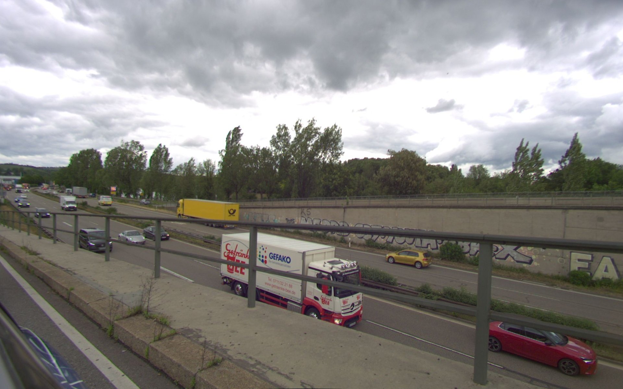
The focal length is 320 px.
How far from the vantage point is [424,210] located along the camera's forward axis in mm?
34279

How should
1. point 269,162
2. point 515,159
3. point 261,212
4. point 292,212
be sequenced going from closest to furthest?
point 515,159
point 292,212
point 261,212
point 269,162

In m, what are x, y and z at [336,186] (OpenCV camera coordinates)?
(4.10, -1.37, 53.16)

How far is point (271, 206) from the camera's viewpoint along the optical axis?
197 ft

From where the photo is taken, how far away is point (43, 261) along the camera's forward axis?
7143mm

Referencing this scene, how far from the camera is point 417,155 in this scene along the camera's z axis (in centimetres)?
4604

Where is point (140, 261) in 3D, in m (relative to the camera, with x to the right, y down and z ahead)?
(-14.51, 5.53, 27.32)

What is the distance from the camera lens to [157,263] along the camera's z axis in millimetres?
26719

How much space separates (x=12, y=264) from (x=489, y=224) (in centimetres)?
3270

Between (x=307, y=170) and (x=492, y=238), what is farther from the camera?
(x=307, y=170)

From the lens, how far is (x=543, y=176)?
42.6 m

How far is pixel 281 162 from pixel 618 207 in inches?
1986

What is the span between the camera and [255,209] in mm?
53145

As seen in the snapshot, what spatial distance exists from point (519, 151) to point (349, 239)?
2218cm

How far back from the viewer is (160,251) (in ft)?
105

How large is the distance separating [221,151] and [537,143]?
2311 inches

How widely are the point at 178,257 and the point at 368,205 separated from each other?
87.2 ft

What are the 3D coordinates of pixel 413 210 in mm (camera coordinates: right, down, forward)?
(10962, 1631, 35042)

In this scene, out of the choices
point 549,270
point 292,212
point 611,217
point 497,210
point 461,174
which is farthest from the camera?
point 292,212

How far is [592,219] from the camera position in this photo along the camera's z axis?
25666mm

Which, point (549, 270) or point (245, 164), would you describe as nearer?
point (549, 270)

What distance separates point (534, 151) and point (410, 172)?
52.1 ft

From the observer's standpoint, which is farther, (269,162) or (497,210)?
(269,162)
